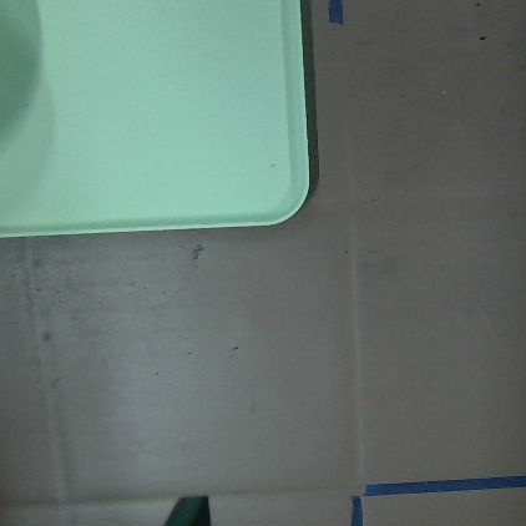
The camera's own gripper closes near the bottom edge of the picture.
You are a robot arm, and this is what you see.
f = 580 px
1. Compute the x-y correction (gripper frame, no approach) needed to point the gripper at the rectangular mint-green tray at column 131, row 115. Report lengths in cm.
left: 16.9, then up: 16.7
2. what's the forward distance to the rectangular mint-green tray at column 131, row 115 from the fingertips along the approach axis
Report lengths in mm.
285
